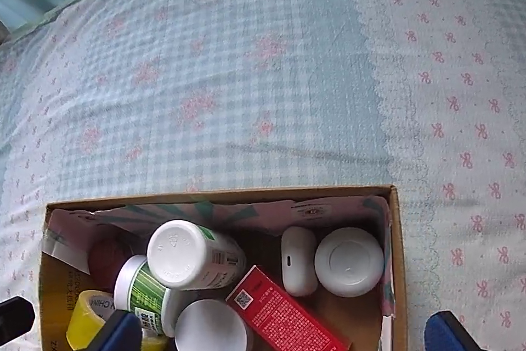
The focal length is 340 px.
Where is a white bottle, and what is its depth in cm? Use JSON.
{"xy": [190, 256], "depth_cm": 22.0}
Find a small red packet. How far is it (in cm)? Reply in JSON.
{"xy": [259, 300], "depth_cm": 26.9}
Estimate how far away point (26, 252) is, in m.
0.392
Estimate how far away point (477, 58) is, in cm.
29.5
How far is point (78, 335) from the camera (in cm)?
24.2
